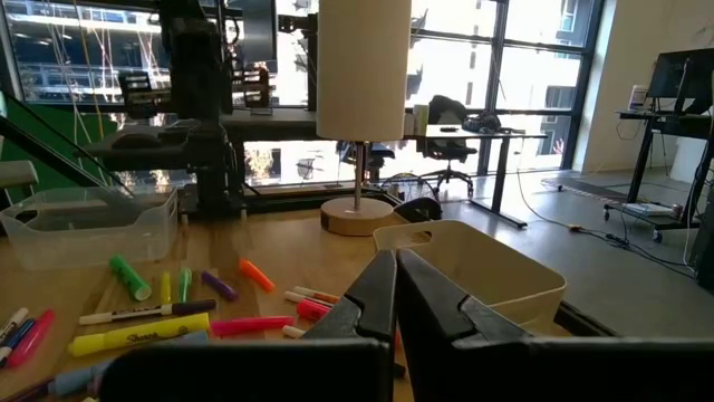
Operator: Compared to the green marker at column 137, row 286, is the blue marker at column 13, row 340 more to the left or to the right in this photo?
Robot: Left
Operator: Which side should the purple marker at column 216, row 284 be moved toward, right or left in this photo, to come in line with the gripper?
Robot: Right
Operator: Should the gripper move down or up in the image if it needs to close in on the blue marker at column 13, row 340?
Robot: Down
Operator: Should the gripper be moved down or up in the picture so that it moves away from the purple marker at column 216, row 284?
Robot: Up
